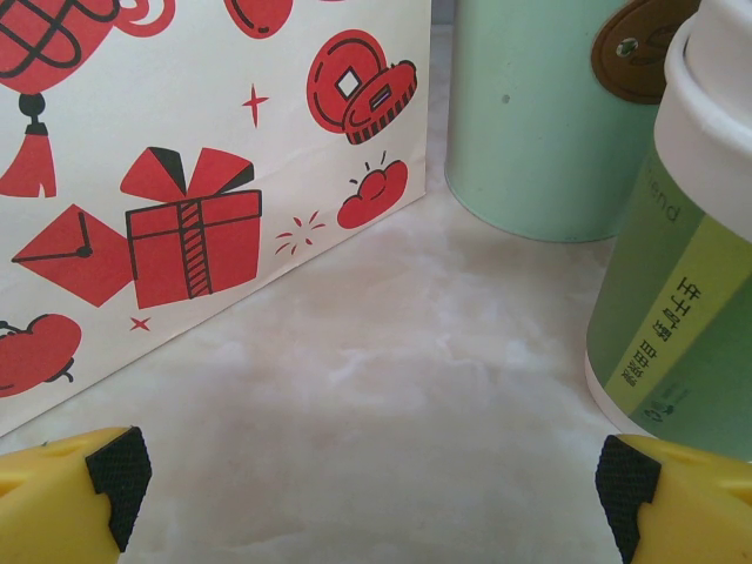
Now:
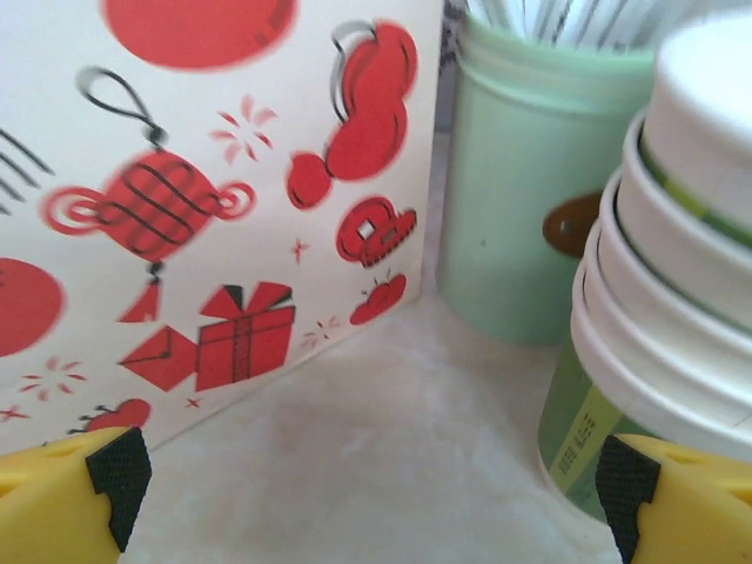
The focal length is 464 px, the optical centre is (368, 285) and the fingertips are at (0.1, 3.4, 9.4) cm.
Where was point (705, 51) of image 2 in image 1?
out of view
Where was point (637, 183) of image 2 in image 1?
out of view
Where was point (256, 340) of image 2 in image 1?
[212, 237]
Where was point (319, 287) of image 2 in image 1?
[290, 166]
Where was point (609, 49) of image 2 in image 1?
out of view
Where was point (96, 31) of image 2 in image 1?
out of view
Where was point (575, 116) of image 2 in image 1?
out of view
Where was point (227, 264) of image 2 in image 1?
[148, 113]
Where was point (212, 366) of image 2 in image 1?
[155, 271]
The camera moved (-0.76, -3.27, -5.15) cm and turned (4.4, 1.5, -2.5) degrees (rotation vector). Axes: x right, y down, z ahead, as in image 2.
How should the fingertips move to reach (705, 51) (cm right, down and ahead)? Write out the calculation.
Same point in image 1: out of view, so can't triangulate
Depth by eye ≈ 9.9 cm
Right of the camera = (x − centre x) × depth ÷ focal length = (705 − 368) × 9.9 ÷ 464 = 7.2 cm
Down from the camera = (y − centre y) × depth ÷ focal length = (51 − 285) × 9.9 ÷ 464 = -5.0 cm
Offset = (right, down, depth) − fingertips = (7.2, -5.0, 9.9) − (0.1, 3.4, 9.4) = (7.1, -8.4, 0.5) cm
Between the fingers? no
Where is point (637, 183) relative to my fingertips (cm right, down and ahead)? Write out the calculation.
Same point in image 1: out of view, so can't triangulate
Depth by eye ≈ 10.1 cm
Right of the camera = (x − centre x) × depth ÷ focal length = (637 − 368) × 10.1 ÷ 464 = 5.9 cm
Down from the camera = (y − centre y) × depth ÷ focal length = (183 − 285) × 10.1 ÷ 464 = -2.2 cm
Offset = (right, down, depth) − fingertips = (5.9, -2.2, 10.1) − (0.1, 3.4, 9.4) = (5.8, -5.6, 0.7) cm
Between the fingers? no
